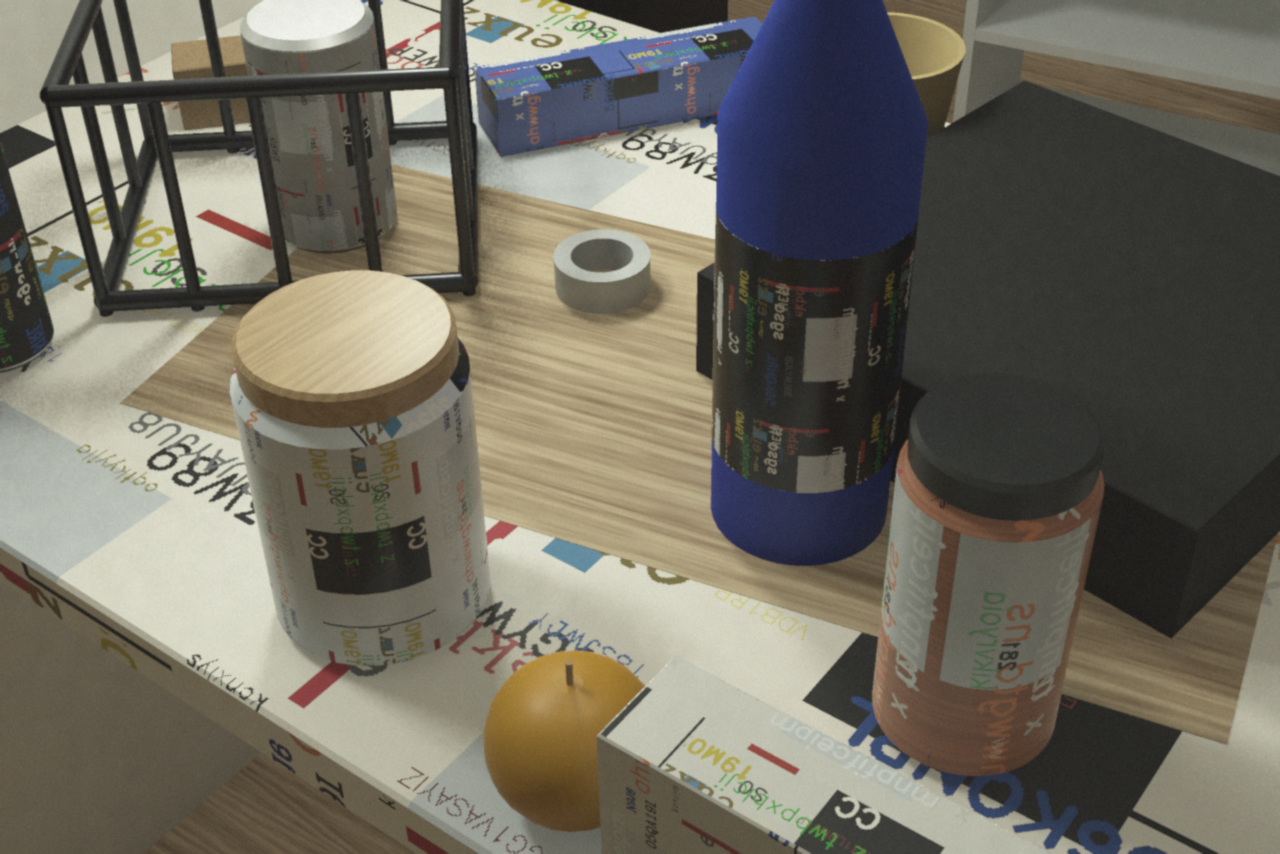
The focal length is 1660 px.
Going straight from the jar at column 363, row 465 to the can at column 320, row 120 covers 0.306 meters.
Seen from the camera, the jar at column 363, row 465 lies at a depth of 0.579 meters.
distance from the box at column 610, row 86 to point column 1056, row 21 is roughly 0.933 meters
